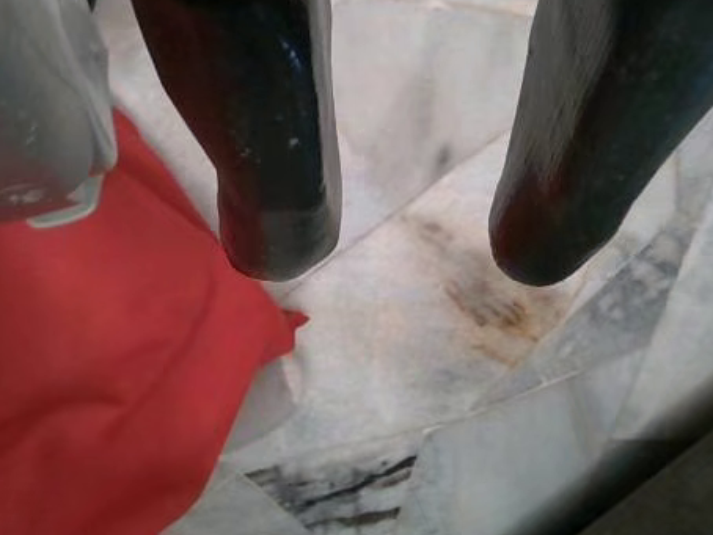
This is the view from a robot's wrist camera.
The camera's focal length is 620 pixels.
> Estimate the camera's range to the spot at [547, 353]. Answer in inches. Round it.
30in
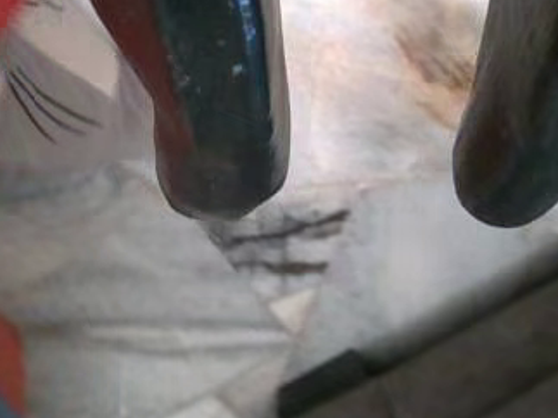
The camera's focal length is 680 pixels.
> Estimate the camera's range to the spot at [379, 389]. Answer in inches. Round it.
33in
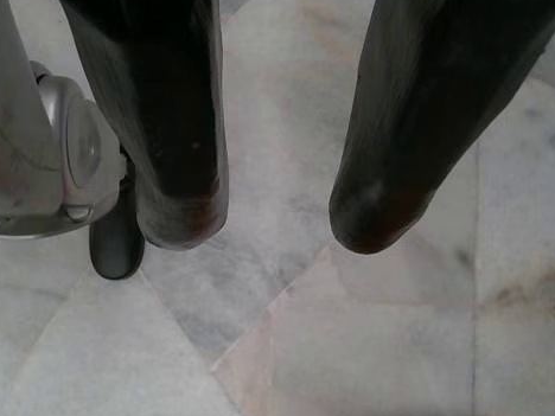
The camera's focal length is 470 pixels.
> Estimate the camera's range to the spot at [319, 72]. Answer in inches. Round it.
26in
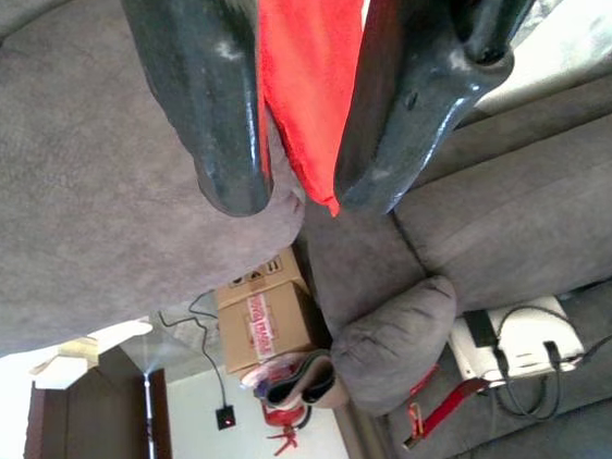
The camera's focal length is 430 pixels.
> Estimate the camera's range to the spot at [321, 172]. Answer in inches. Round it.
17in
